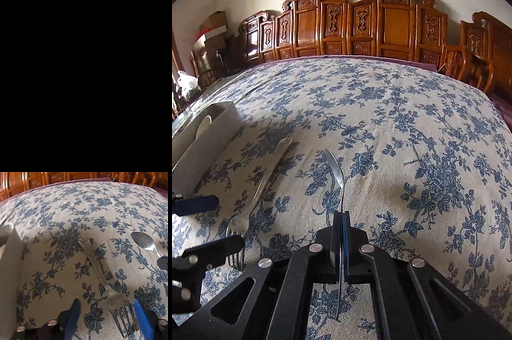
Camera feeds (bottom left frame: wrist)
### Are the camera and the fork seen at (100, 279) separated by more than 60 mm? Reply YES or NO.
YES

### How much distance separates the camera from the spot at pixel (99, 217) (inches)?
10.2 in

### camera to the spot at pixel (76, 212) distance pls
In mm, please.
282 mm

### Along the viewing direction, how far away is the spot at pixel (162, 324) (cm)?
5.5 cm

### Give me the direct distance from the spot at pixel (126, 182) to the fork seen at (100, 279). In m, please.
0.845 m

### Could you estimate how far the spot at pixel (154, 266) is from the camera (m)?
0.165 m

